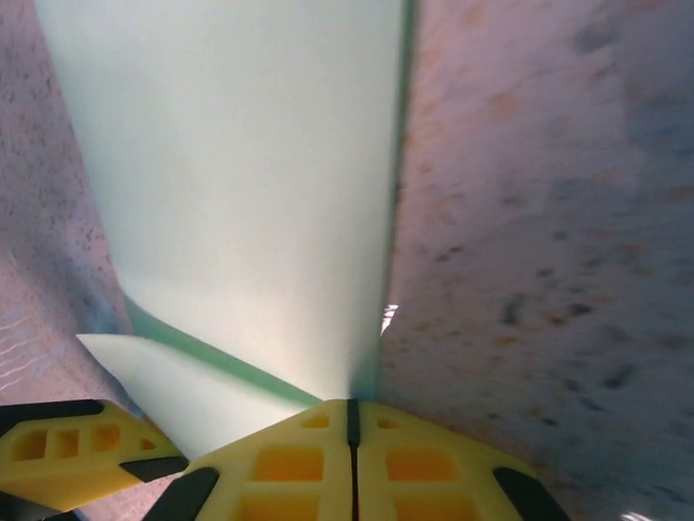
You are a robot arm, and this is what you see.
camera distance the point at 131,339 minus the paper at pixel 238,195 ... 6 centimeters
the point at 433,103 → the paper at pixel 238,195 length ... 5 centimeters
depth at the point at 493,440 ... 7 centimeters
